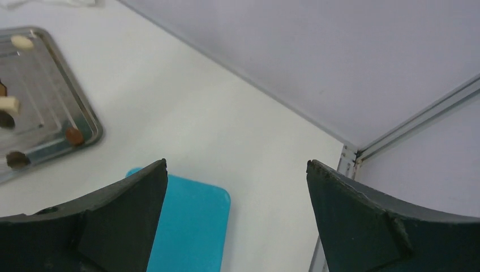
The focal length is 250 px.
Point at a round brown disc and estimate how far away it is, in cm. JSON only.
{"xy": [74, 136], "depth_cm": 45.8}
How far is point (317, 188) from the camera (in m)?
0.13
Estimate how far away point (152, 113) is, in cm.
55.0
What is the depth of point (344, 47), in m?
0.55
